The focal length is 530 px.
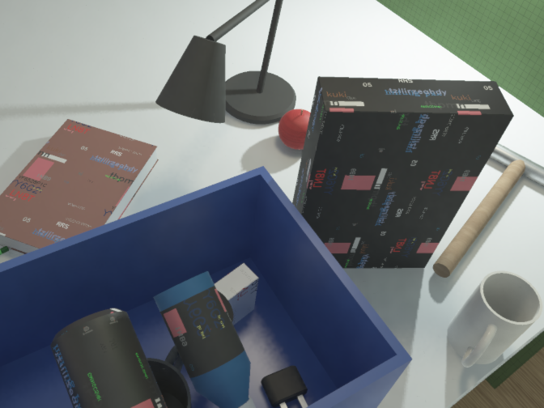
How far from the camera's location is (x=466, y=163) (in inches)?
23.05

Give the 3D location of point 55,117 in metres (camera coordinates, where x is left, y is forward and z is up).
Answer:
(0.356, 0.866, 0.142)

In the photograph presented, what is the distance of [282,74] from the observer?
0.997 meters

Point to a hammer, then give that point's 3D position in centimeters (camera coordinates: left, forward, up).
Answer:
(491,204), at (-32.4, 80.3, -0.1)

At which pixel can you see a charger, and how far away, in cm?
[285,387], 60.0 cm

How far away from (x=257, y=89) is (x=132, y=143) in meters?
0.247

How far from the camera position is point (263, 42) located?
3.465ft

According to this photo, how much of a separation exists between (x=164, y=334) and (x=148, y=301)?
50mm

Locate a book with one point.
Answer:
[68,188]

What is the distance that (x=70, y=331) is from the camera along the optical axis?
0.445 metres

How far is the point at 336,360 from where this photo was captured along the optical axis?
59.7 centimetres

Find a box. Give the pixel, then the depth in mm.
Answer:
[393, 163], 577 mm

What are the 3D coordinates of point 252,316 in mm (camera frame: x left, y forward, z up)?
(24, 671, -141)

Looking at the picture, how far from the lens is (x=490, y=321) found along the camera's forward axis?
0.599 m

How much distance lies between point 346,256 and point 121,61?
22.29 inches

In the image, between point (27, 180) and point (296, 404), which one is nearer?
point (296, 404)

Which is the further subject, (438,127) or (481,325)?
(481,325)

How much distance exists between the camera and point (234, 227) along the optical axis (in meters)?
0.651

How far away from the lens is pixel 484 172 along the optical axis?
882 mm

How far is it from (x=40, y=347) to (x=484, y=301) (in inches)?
19.97

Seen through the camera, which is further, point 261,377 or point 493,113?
point 261,377
